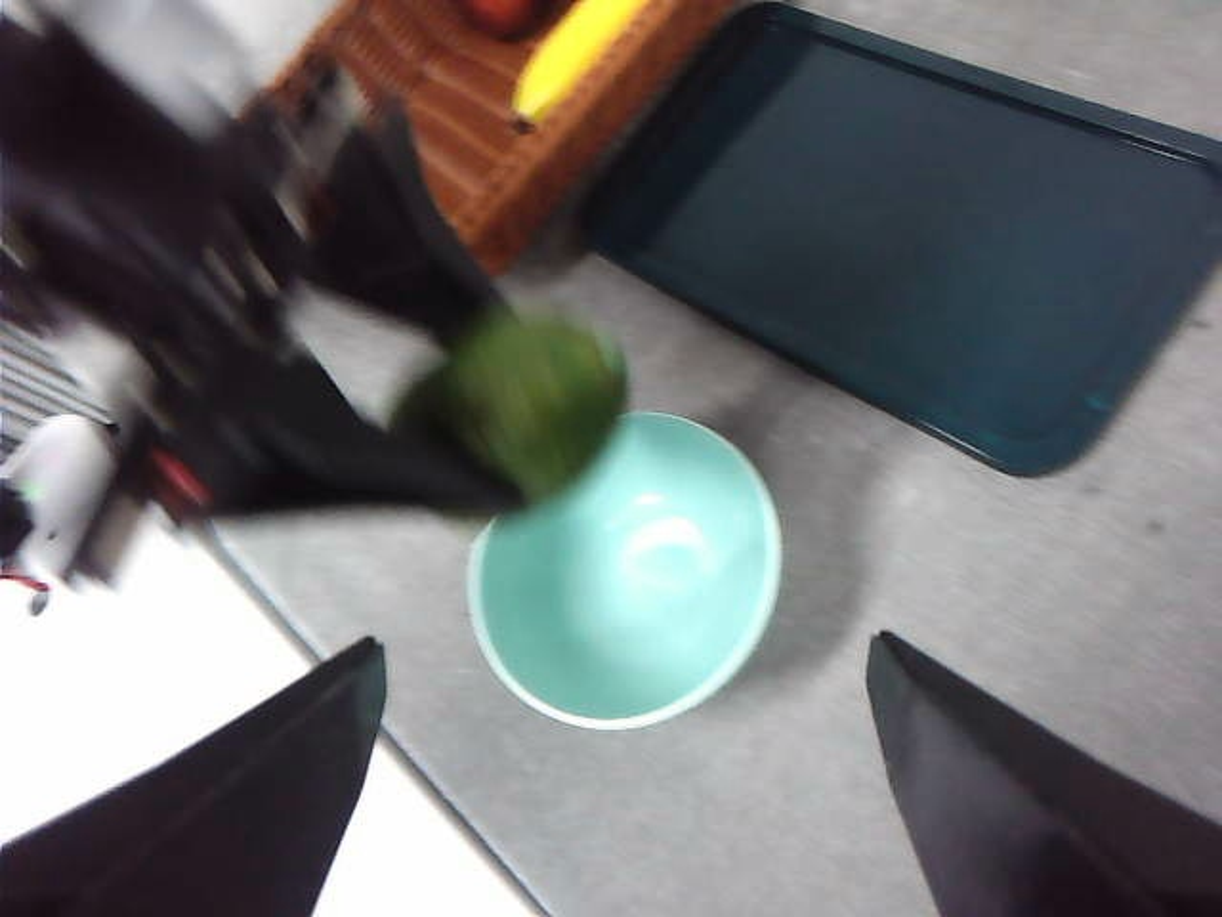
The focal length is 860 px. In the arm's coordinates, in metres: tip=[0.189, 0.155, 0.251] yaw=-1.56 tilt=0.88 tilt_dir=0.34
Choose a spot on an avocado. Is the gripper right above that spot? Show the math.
Avocado: at (520, 400)
Where the gripper would land: (848, 791)
Offset right in the image ≈ -0.051 m
Offset up in the image ≈ 0.082 m
Image right, in the arm's axes = (cos(yaw), sin(yaw)) = (cos(-1.56), sin(-1.56)) = (0.011, -1.000)
Image up, in the arm's axes = (-sin(yaw), cos(yaw)) = (1.000, 0.011)
Move = offset right * image right + offset up * image up = -0.051 * (0.011, -1.000) + 0.082 * (1.000, 0.011) = (0.081, 0.052) m
Target = tip + move = (0.189, 0.155) + (0.081, 0.052) = (0.270, 0.207) m
Length of the move = sqrt(0.081^2 + 0.052^2) = 0.096 m
Lined up (within 0.02 m)? 0.096 >= 0.02, so no
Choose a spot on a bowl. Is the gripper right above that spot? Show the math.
Bowl: at (631, 575)
Where the gripper would land: (848, 791)
Offset right in the image ≈ -0.083 m
Offset up in the image ≈ 0.088 m
Image right, in the arm's axes = (cos(yaw), sin(yaw)) = (cos(-1.56), sin(-1.56)) = (0.011, -1.000)
Image up, in the arm's axes = (-sin(yaw), cos(yaw)) = (1.000, 0.011)
Move = offset right * image right + offset up * image up = -0.083 * (0.011, -1.000) + 0.088 * (1.000, 0.011) = (0.087, 0.084) m
Target = tip + move = (0.189, 0.155) + (0.087, 0.084) = (0.276, 0.239) m
Length of the move = sqrt(0.087^2 + 0.084^2) = 0.121 m
Lined up (within 0.02 m)? 0.121 >= 0.02, so no
